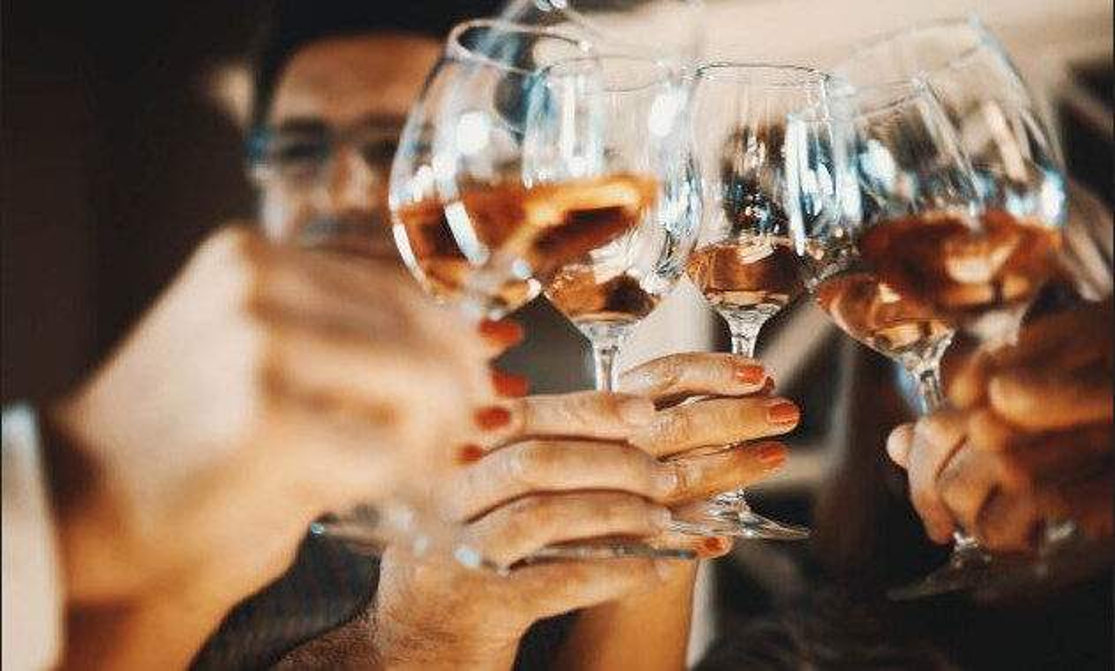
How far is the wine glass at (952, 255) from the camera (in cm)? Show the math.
Opposite edges: (919, 25), (989, 571)
Physical size ≈ 23.1 cm
Size in the image = √((989 − 919)² + (571 − 25)²) = 550 px
Focal length ≈ 1050 px
Depth = focal length × physical size ÷ size in the image = 1050 × 23.1 ÷ 550 = 44.1 cm
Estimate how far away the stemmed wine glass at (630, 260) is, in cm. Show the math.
Opposite edges: (670, 62), (594, 387)
Physical size ≈ 14.9 cm
Size in the image = √((670 − 594)² + (387 − 62)²) = 334 px
Depth = focal length × physical size ÷ size in the image = 1050 × 14.9 ÷ 334 = 46.8 cm
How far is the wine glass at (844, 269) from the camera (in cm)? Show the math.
Opposite edges: (925, 87), (900, 367)
Physical size ≈ 12.6 cm
Size in the image = √((925 − 900)² + (367 − 87)²) = 281 px
Depth = focal length × physical size ÷ size in the image = 1050 × 12.6 ÷ 281 = 47.1 cm
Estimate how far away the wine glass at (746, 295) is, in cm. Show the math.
Opposite edges: (758, 64), (749, 539)
Physical size ≈ 24.4 cm
Size in the image = √((758 − 749)² + (539 − 64)²) = 475 px
Depth = focal length × physical size ÷ size in the image = 1050 × 24.4 ÷ 475 = 53.9 cm
